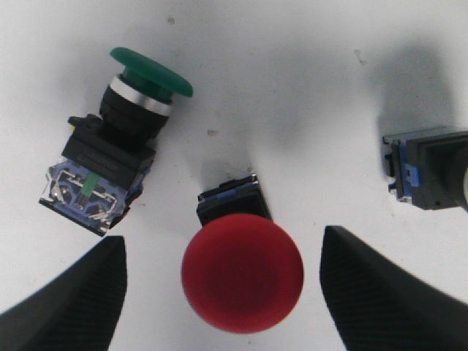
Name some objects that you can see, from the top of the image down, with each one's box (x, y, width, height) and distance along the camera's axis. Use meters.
1. green push button: [110, 47, 83, 57], 0.147 m
2. red push button: [181, 214, 122, 119], 0.114 m

